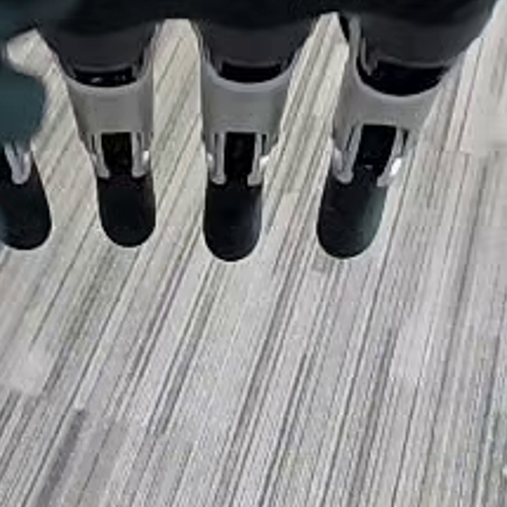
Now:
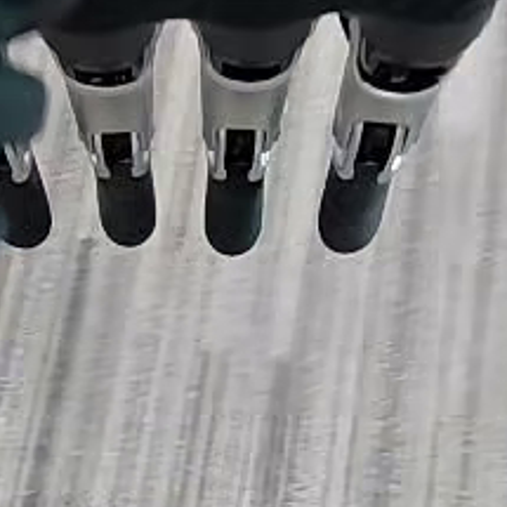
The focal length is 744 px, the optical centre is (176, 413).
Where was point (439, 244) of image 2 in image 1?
[383, 476]
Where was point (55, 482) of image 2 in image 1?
out of view
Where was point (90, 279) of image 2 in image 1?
[75, 446]
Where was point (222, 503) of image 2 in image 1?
out of view
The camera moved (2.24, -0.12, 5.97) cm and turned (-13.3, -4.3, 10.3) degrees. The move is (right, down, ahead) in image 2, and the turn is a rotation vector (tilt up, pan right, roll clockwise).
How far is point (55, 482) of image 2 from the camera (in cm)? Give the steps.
Same point in image 1: out of view, so can't triangulate
Depth ~ 57.9 cm
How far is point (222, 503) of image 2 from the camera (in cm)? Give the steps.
Same point in image 1: out of view, so can't triangulate
Depth ~ 57.3 cm
